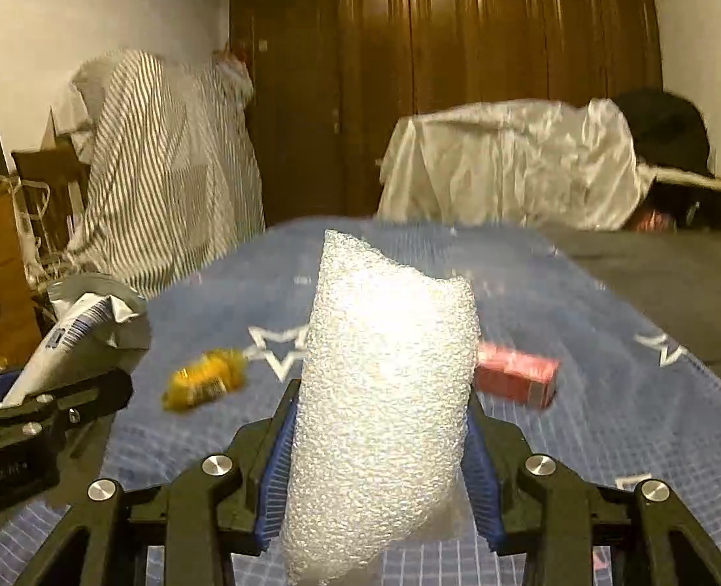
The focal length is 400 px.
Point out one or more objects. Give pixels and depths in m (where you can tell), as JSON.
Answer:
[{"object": "yellow snack packet", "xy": [202, 379], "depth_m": 0.445}, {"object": "blue checked bed", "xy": [608, 428], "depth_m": 0.312}, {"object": "red box", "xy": [518, 374]}, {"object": "white bubble-wrap pouch", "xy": [380, 402], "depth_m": 0.108}]

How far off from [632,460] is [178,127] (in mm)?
2205

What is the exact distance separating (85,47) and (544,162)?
2.548m

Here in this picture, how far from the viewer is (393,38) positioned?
85.27 inches

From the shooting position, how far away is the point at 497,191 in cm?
165.7

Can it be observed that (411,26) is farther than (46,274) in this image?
Yes

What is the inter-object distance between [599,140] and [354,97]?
152.8 centimetres

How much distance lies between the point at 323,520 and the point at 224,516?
0.034 meters

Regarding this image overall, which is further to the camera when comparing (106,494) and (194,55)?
(194,55)

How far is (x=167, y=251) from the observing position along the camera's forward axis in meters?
1.639

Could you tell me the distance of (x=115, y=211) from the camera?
1.503 metres

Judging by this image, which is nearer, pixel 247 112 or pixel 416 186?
pixel 416 186

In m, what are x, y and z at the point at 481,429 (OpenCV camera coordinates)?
(0.031, 0.035, 0.096)

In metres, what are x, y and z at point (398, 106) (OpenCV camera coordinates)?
(0.228, -1.156, 2.299)

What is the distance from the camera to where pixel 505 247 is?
1.069 metres

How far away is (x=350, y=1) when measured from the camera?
84.72 inches

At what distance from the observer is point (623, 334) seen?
486 mm

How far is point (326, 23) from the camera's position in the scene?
2.619 m
